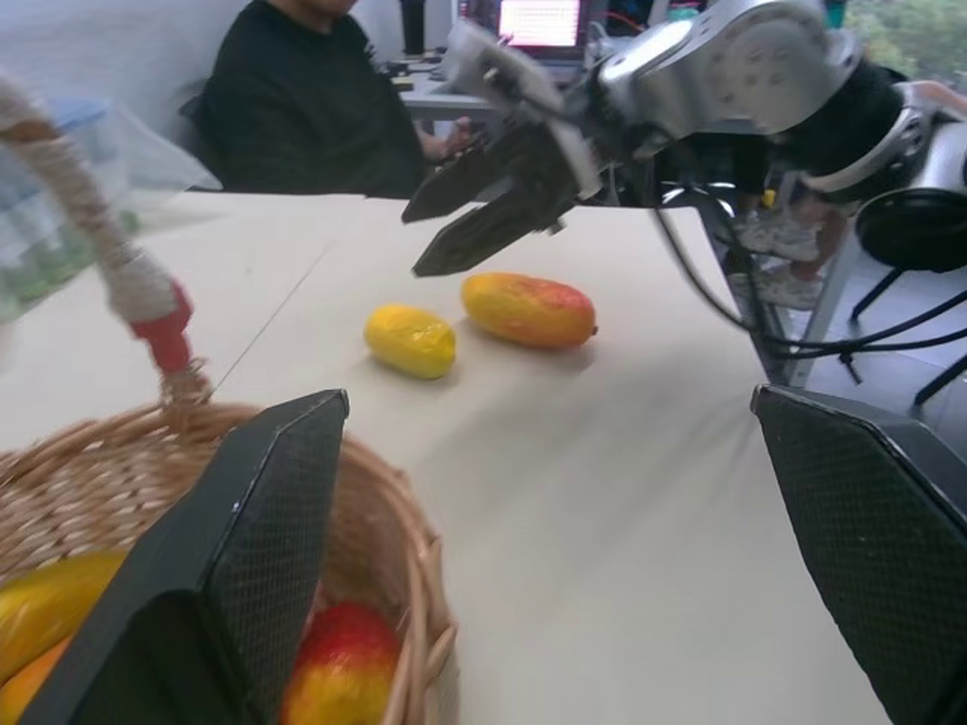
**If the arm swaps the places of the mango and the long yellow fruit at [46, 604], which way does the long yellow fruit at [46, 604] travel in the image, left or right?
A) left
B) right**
B

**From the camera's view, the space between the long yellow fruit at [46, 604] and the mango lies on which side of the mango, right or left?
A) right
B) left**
B

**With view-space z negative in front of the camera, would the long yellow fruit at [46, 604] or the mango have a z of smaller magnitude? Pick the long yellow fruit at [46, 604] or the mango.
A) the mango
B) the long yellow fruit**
B

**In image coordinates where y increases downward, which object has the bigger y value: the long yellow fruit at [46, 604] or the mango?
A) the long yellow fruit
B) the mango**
A

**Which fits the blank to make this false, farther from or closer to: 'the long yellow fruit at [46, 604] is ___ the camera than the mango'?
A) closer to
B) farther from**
B

